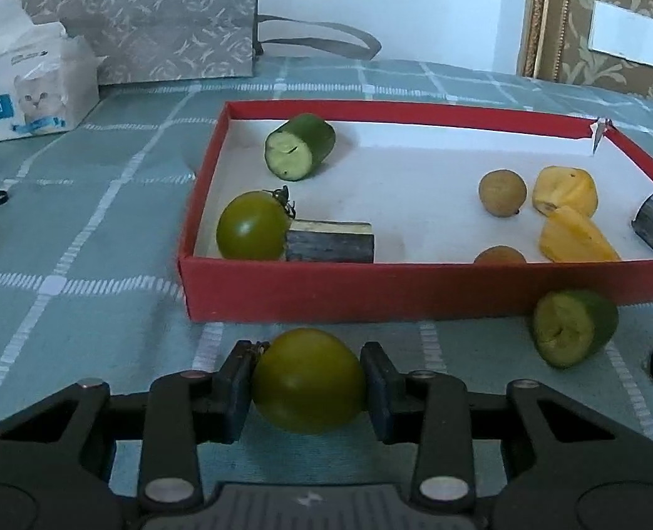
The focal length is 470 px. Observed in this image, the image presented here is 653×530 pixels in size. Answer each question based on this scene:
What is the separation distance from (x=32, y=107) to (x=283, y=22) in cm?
32.8

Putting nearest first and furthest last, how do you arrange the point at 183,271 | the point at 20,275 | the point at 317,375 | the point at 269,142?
the point at 317,375 → the point at 183,271 → the point at 20,275 → the point at 269,142

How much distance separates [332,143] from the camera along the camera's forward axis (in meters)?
0.297

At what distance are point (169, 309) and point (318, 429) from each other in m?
0.095

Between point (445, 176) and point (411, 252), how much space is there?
0.094 metres

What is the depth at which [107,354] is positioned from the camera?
17.2cm

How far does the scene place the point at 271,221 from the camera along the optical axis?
0.200 m

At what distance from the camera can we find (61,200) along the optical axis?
0.860 feet

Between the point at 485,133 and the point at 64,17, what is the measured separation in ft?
1.412

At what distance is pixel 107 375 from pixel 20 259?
0.106 meters

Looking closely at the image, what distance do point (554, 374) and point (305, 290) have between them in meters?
0.110

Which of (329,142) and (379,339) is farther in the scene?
(329,142)

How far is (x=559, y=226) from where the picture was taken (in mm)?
229

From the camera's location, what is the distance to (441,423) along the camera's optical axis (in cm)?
8.3

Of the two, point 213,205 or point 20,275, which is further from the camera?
point 213,205

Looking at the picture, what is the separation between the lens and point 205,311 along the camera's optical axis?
0.611 ft

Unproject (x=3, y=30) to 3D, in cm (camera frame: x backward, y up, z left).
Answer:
(-30.0, 20.3, 28.3)

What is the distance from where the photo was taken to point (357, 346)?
0.186 metres

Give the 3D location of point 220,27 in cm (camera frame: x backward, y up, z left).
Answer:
(-44.2, 25.1, 11.2)

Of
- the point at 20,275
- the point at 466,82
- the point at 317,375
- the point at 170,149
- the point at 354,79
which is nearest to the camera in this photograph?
the point at 317,375

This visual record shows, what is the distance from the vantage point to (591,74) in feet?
2.217

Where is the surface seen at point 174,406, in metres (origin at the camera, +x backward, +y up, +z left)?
(-0.087, -0.028, 0.030)

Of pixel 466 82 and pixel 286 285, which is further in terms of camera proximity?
pixel 466 82
